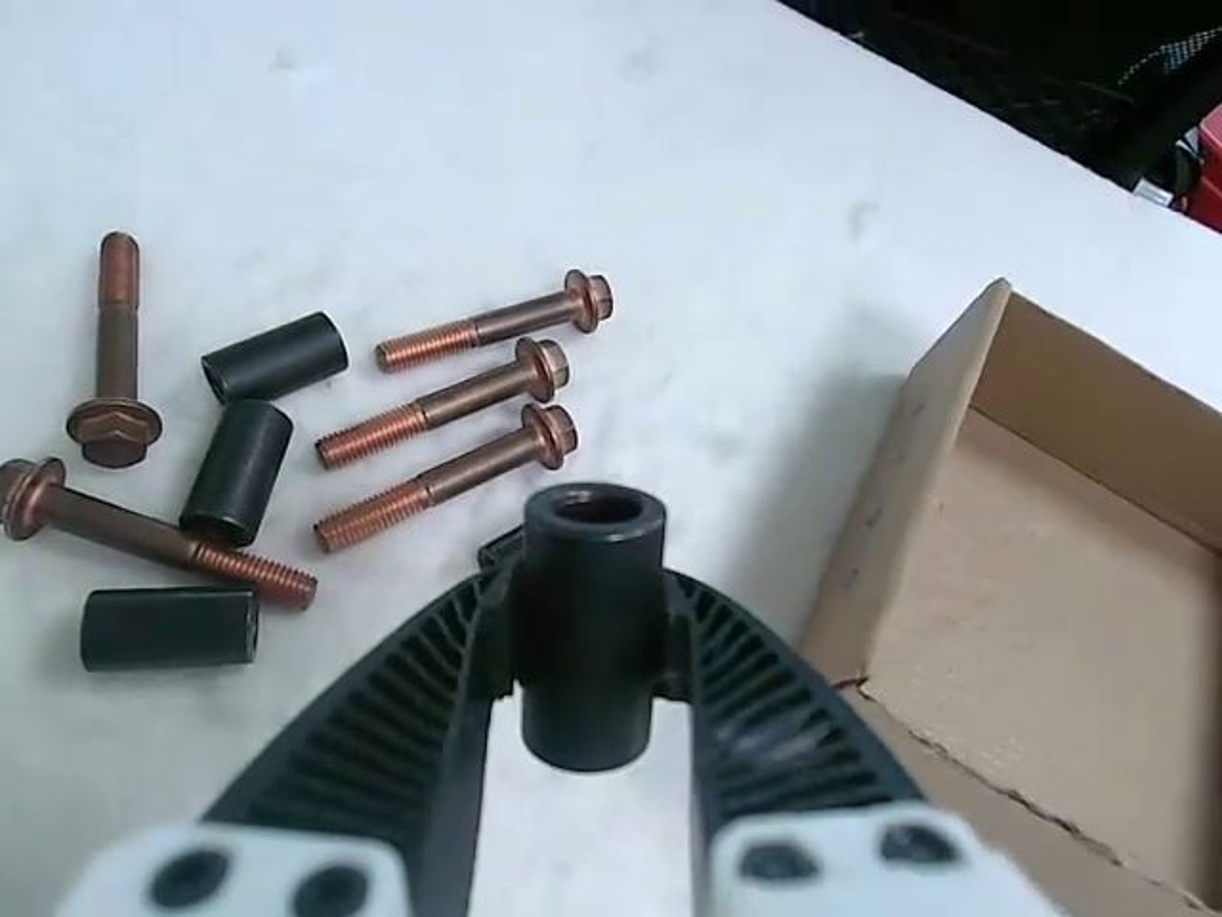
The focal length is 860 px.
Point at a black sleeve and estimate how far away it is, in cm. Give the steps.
Position in the image: (592, 650)
Edge pixels: (585, 484), (593, 771)
Apparent size = sqrt((593 - 585)^2 + (771 - 484)^2) = 287 px
Actual size ≈ 4.3 cm
Depth = focal length * actual size / apparent size = 860 * 4.3 / 287 = 12.9 cm
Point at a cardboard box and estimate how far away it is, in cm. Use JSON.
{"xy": [917, 478], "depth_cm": 24.3}
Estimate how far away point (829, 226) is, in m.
0.365
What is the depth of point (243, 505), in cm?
21.6
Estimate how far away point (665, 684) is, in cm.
12.8
